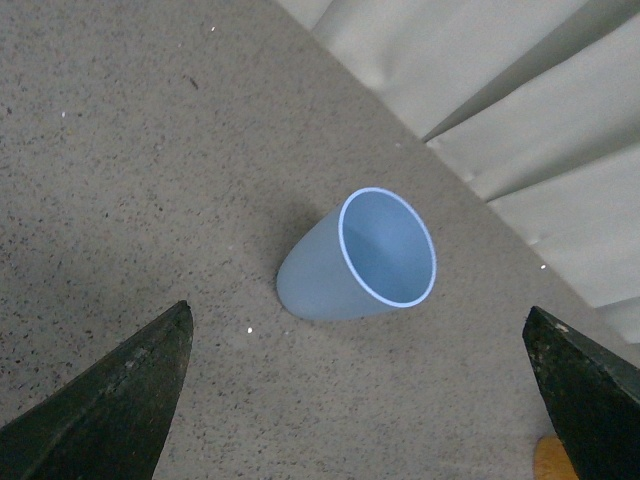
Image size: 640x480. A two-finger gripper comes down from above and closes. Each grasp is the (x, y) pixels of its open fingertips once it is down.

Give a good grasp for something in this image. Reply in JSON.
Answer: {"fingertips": [[331, 200], [392, 320]]}

